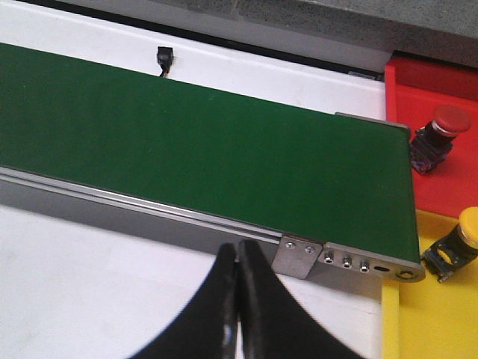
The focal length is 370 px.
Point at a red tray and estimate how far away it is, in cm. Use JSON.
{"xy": [419, 85], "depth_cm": 52.2}
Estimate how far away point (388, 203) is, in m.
0.319
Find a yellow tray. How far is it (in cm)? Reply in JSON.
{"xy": [430, 317], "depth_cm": 32.9}
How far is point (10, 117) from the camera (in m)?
0.338
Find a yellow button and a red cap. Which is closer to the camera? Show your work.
Yellow button: pixel (468, 217), depth ≈ 30.9 cm
Red cap: pixel (452, 119), depth ≈ 38.0 cm
Compare the depths: 30.9 < 38.0
Closer: yellow button
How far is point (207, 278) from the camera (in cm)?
9.0
